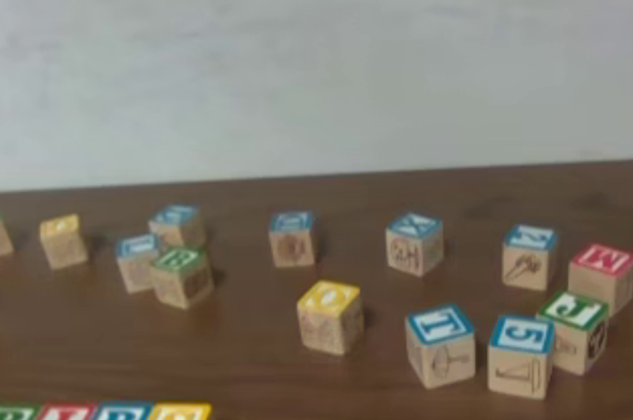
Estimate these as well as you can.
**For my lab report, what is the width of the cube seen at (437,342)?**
Looks like 3.5 cm.

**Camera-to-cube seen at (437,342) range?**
34.8 cm, roughly.

